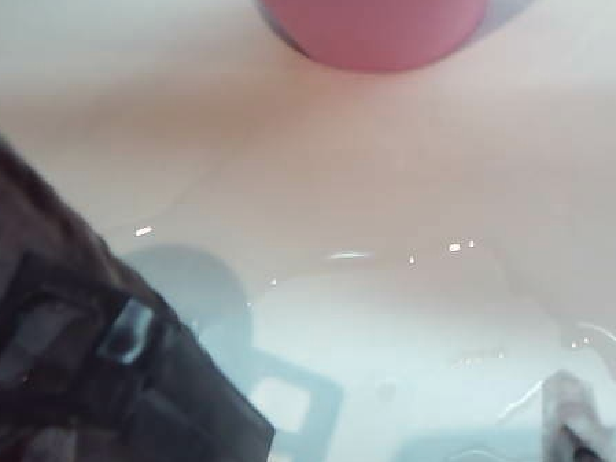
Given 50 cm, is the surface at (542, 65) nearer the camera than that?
yes
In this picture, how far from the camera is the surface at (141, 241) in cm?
approximately 22.3 cm
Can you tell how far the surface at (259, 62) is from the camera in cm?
approximately 26.0 cm
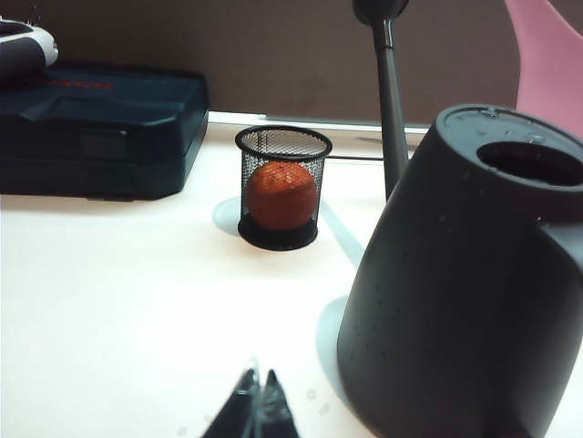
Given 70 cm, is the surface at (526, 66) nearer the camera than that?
yes
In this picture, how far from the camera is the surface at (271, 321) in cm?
approximately 31.6 cm
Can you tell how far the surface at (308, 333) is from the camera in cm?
approximately 30.9 cm
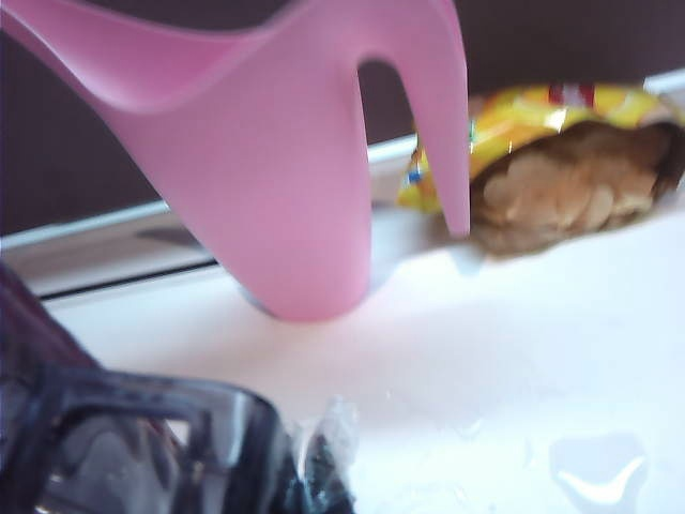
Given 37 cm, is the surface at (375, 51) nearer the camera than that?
yes
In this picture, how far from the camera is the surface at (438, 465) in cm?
approximately 24.0 cm
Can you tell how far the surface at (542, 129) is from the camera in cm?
approximately 33.6 cm
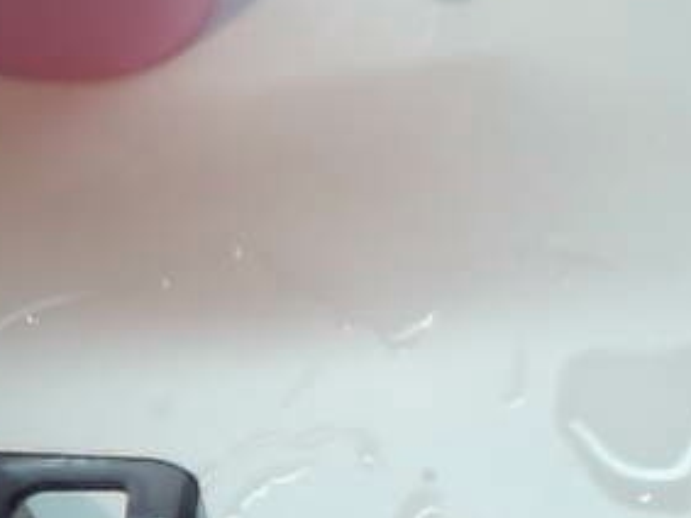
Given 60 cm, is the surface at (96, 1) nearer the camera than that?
yes
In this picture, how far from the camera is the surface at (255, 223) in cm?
approximately 29.0 cm
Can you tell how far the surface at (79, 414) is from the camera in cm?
approximately 25.9 cm
